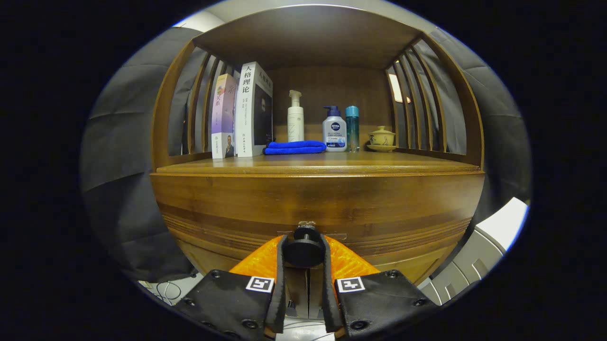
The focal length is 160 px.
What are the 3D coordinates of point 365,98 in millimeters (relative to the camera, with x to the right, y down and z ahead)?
(194, -303, 433)

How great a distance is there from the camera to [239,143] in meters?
0.292

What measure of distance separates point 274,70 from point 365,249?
2.079 feet

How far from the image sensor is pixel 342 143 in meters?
0.373

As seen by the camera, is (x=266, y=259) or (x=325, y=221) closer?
(x=266, y=259)

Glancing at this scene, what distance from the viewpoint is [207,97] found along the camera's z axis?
27.7 centimetres

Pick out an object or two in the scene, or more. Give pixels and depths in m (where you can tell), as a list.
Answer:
- countertop (332,163)
- round black knob (304,248): 0.116 m
- teal bottle (352,128): 0.376 m
- folded blue cloth (295,145): 0.333 m
- small lidded cup (381,139): 0.374 m
- white pump bottle (295,118): 0.368 m

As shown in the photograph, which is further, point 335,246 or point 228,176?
point 228,176

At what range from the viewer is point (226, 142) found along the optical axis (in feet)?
0.995

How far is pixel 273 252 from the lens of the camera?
0.108 meters

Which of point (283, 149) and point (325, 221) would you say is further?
point (283, 149)

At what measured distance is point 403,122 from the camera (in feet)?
1.291

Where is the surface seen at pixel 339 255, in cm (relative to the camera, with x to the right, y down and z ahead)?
(2.4, 6.9, 10.1)

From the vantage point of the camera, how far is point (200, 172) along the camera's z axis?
158 millimetres

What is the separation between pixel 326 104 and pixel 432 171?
1.389 feet

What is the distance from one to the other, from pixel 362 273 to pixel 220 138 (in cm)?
34.7

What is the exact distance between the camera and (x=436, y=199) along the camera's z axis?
128 mm

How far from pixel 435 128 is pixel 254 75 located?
0.433 metres
